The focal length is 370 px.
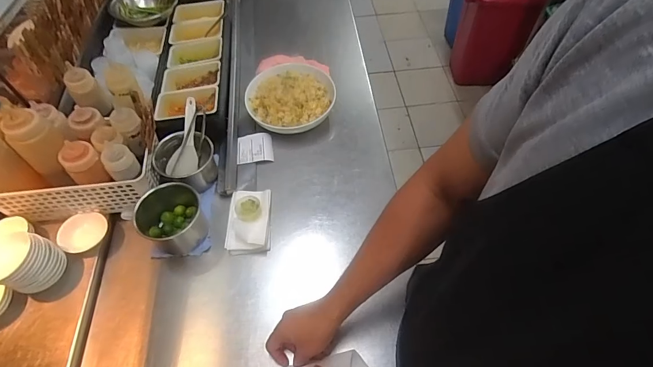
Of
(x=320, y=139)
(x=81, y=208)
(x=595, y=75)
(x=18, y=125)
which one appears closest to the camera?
(x=595, y=75)

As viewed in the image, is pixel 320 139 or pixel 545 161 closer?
pixel 545 161

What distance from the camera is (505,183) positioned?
29.5 centimetres

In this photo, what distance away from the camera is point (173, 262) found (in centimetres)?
73.3

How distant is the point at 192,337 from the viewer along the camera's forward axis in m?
0.65

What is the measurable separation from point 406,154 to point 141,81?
1336 millimetres

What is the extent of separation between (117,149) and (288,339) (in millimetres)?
442

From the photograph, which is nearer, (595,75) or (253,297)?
(595,75)

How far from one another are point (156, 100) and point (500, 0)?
1.59 metres

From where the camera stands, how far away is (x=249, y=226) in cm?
72.5

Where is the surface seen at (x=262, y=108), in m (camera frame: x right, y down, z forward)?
(-0.151, -0.177, 0.871)

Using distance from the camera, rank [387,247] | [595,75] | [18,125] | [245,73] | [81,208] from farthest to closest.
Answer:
[245,73]
[81,208]
[18,125]
[387,247]
[595,75]

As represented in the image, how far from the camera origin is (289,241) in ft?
2.40

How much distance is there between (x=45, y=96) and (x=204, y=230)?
412mm

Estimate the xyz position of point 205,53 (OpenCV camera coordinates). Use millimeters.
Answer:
(-330, -355, 1008)

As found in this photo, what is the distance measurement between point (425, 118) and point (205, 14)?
1329mm

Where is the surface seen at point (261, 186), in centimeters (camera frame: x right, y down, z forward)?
(-14.2, 0.6, 80.8)

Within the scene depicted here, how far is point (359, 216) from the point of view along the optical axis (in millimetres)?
752

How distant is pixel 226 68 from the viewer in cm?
97.5

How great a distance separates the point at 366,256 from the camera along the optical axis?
20.42 inches

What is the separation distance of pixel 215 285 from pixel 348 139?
43.0cm

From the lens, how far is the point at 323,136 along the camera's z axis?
870mm
